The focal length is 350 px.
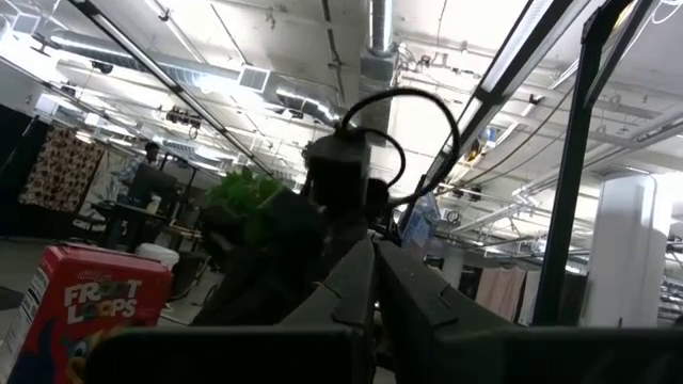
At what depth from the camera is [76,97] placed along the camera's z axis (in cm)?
480.2

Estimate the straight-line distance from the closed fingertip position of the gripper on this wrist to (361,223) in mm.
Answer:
268

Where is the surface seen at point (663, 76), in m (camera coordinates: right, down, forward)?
(2.384, -0.891, 2.562)

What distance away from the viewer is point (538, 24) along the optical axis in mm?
1570

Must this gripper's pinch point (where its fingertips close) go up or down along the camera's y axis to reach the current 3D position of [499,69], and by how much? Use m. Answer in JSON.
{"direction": "up", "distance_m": 0.746}

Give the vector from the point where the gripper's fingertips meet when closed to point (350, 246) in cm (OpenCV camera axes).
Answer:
(-0.4, 3.6, 25.9)

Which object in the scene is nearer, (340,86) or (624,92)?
(624,92)

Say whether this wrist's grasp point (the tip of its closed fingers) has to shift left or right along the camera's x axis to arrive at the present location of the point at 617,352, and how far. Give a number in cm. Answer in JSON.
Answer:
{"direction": "right", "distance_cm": 1.8}

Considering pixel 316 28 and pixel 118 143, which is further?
pixel 118 143

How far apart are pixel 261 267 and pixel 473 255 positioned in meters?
5.73

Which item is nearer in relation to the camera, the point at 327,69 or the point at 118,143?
the point at 327,69

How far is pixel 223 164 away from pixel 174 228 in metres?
1.48

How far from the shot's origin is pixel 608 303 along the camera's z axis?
12.104 ft

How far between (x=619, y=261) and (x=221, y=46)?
4.91 metres

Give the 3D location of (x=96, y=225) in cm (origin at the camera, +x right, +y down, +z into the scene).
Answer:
(-365.3, 44.6, 504.5)

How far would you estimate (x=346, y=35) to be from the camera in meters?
3.11

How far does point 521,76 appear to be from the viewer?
194.8cm

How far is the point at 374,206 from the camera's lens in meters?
0.39

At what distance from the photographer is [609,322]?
3.62 m

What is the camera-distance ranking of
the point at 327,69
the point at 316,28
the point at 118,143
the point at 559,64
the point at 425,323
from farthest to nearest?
the point at 118,143, the point at 327,69, the point at 316,28, the point at 559,64, the point at 425,323

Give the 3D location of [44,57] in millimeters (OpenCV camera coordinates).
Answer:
(-3715, -1712, 4235)

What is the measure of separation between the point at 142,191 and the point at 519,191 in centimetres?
484.2

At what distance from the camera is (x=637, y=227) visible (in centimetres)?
362.9

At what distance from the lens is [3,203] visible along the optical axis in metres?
4.14

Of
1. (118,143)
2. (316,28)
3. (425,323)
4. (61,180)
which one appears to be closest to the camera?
(425,323)

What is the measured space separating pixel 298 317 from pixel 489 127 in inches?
160.21

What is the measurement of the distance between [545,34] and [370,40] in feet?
4.55
